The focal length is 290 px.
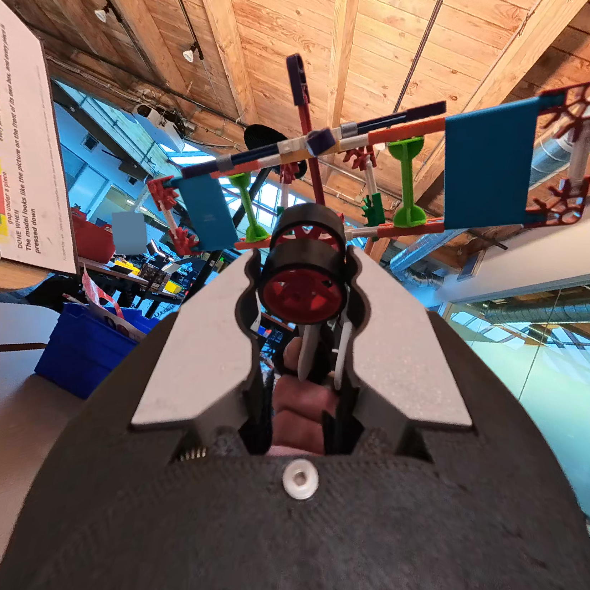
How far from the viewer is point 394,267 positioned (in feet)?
14.963

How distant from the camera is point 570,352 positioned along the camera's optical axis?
205.7 cm

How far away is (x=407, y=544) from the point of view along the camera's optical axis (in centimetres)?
4.4

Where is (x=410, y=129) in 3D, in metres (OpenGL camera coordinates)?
(0.059, 0.084, -0.138)

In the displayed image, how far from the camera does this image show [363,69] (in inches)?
103.17

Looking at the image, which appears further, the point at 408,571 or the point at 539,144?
the point at 539,144

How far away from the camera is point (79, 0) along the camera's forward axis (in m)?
3.480

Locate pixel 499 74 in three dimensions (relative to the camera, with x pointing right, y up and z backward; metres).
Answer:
(1.403, 1.513, -1.828)

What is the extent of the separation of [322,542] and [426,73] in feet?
10.616

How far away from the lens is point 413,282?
4827mm

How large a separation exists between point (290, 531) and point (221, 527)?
11 mm

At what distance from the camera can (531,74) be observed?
1988 millimetres

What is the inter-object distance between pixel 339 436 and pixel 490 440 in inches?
6.00

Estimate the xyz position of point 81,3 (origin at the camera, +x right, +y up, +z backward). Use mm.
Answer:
(-2682, 3703, -3506)

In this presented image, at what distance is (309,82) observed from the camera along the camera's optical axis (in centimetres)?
303.2

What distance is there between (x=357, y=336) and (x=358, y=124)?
0.433 ft

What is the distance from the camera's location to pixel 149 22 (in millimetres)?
3261

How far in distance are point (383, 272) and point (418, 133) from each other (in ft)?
0.274

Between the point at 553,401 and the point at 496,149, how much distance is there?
266.5cm

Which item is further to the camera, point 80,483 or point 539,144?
point 539,144
